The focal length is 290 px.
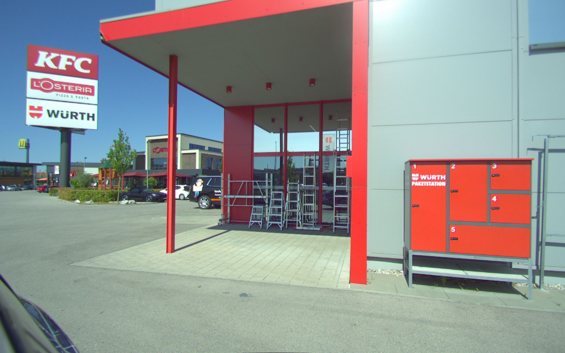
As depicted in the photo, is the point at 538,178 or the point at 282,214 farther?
the point at 282,214

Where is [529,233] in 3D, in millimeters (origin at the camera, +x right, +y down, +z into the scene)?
(2994, 670, 3499)

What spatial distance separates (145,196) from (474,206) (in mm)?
25049

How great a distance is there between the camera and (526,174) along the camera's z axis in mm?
3550

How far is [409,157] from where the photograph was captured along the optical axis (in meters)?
4.54

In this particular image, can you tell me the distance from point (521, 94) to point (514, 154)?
83cm

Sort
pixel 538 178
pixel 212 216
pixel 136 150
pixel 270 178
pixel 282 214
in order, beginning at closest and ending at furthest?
pixel 538 178
pixel 282 214
pixel 270 178
pixel 212 216
pixel 136 150

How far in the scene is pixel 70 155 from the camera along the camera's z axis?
137ft

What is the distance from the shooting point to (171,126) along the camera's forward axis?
6.12 metres

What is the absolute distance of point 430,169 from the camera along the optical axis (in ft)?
12.7

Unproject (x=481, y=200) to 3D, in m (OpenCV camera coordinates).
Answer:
(2.56, 0.30, 3.69)

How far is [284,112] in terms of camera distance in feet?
31.5

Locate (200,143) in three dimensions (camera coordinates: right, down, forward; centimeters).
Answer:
(-1352, -532, 5091)

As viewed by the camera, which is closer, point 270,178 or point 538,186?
point 538,186

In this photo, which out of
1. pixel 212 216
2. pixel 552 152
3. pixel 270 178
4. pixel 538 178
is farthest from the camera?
pixel 212 216

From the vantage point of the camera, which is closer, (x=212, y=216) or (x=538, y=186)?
(x=538, y=186)

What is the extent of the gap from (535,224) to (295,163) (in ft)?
21.9

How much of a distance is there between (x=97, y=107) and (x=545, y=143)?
48776mm

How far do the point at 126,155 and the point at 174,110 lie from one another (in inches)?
799

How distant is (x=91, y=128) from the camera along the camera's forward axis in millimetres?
41483

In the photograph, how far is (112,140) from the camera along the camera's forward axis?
77.0ft

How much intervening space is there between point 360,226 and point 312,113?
14.5 ft

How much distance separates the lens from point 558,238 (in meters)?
3.93
